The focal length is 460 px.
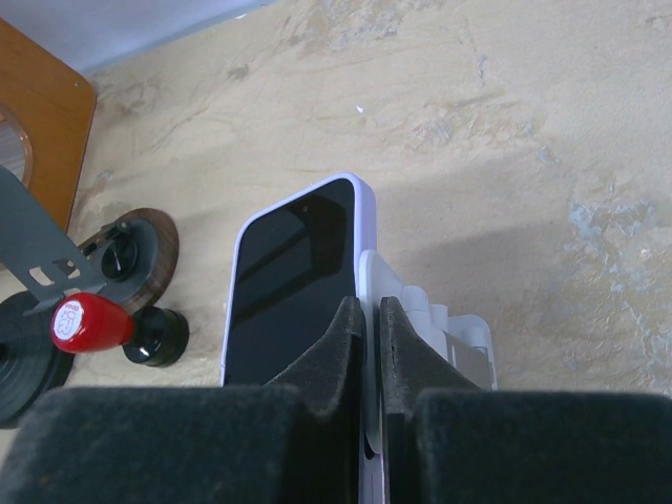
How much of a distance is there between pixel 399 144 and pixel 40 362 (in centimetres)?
31.6

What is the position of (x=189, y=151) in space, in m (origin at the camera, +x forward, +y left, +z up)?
(0.399, 0.123, 0.085)

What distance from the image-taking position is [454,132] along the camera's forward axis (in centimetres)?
28.9

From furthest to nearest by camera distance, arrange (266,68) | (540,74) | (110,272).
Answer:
1. (266,68)
2. (110,272)
3. (540,74)

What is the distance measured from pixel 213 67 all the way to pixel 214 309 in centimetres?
22.8

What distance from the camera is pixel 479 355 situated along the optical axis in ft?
0.73

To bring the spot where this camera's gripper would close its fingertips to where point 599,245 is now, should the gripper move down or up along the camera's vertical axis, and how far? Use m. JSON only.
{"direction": "up", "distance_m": 0.021}

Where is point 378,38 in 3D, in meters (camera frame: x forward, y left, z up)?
(0.347, -0.033, 0.162)

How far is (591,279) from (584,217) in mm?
35

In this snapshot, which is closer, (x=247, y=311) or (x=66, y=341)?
(x=247, y=311)

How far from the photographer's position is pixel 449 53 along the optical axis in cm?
31.2

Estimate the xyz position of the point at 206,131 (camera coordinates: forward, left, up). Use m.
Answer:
(0.397, 0.108, 0.101)

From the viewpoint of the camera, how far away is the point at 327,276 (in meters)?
0.17

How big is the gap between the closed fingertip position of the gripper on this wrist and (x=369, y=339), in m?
0.04

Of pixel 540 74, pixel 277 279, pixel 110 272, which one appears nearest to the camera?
pixel 277 279

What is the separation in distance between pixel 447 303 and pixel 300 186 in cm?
14.0

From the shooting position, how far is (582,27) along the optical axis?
27.3 centimetres

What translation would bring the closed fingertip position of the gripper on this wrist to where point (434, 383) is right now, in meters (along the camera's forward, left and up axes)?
(-0.070, -0.005, -0.005)

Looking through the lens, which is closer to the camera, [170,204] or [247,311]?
[247,311]

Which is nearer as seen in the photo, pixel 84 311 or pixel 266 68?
pixel 84 311

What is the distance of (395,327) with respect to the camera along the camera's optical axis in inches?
4.38

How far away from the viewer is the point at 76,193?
0.45 m

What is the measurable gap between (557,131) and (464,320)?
0.12m

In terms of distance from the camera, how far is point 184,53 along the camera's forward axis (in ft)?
1.48

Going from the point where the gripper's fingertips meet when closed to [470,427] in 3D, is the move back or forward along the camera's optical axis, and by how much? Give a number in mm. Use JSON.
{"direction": "back", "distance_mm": 117}

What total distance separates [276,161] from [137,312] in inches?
5.82

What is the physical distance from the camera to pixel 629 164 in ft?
0.77
